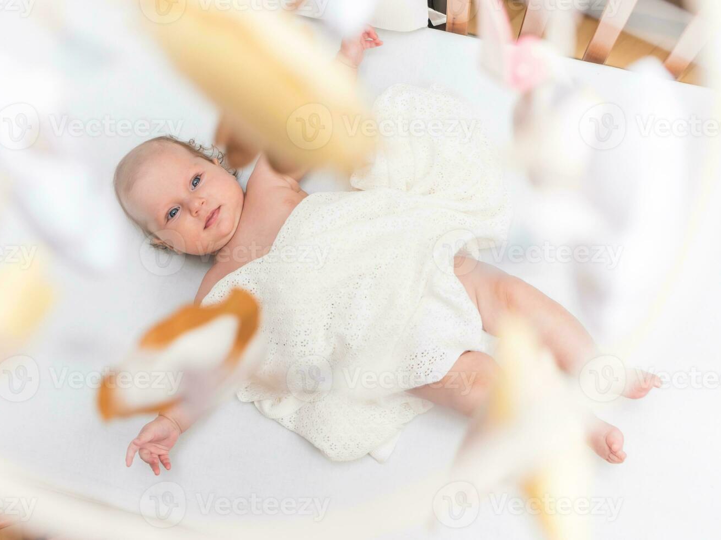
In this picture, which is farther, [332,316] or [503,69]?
[503,69]

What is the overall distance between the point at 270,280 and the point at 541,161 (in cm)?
48

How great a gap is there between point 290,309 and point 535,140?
493 millimetres

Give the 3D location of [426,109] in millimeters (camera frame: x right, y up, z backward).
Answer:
(104, 254, -973)

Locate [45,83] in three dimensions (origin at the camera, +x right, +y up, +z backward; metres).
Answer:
(-0.54, 0.32, -1.04)

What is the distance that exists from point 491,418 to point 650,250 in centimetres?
37

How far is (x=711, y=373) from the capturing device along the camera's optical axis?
2.83 feet

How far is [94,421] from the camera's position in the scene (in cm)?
87

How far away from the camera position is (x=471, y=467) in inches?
32.7

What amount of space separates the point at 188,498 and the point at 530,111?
2.63 ft

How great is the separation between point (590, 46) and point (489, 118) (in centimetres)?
20

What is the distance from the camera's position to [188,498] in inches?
33.3

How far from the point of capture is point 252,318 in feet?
2.92

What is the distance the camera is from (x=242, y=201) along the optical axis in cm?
96

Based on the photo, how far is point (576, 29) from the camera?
122 cm

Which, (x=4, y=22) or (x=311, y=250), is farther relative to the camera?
(x=4, y=22)

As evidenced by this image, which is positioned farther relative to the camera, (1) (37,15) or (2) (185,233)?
(1) (37,15)

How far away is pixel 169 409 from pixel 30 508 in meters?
0.23

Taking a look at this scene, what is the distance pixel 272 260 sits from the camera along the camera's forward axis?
89 cm

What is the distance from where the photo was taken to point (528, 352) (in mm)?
847

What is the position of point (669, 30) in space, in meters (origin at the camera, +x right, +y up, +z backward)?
(0.67, 0.52, -1.35)
